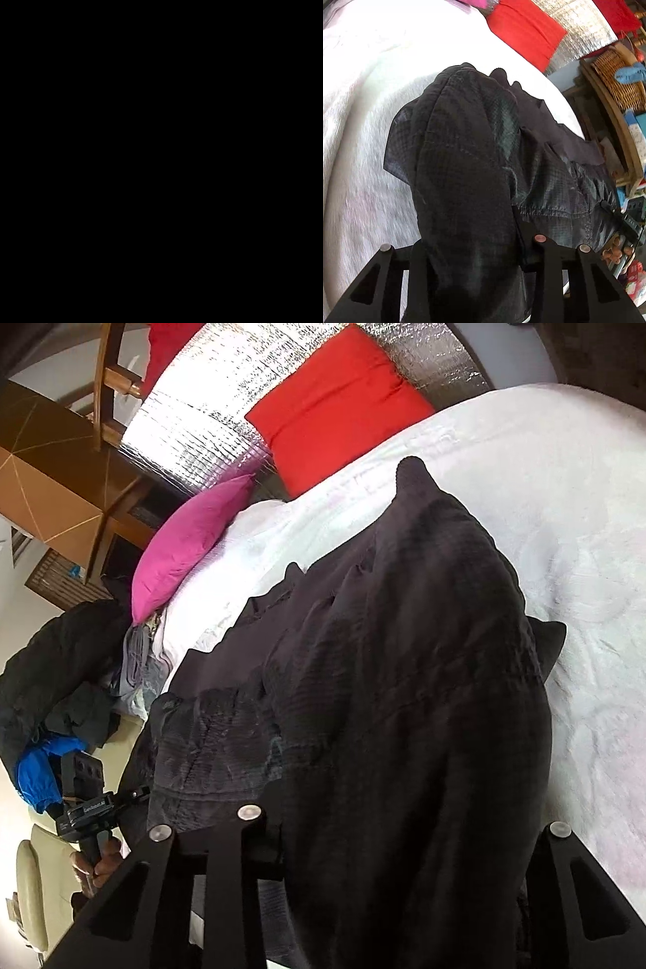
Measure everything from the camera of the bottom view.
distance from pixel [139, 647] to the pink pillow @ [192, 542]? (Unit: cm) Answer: About 38.3 centimeters
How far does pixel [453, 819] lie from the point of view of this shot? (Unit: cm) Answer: About 6.5 centimeters
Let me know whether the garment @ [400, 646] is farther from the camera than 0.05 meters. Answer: Yes
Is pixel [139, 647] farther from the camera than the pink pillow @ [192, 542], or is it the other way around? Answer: Pixel [139, 647]
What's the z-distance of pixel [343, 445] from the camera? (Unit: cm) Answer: About 57.1 centimeters
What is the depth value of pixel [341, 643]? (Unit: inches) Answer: About 5.2 inches
